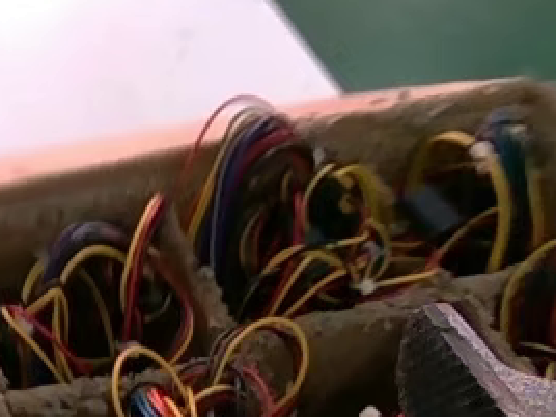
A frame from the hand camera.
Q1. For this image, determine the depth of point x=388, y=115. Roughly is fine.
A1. 41 cm.

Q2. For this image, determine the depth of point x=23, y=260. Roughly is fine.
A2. 33 cm.

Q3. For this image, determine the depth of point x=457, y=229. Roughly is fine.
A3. 38 cm.

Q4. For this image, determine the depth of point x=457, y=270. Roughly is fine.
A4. 39 cm.

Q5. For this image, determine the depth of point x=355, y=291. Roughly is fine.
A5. 36 cm.

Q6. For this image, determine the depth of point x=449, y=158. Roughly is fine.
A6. 41 cm.

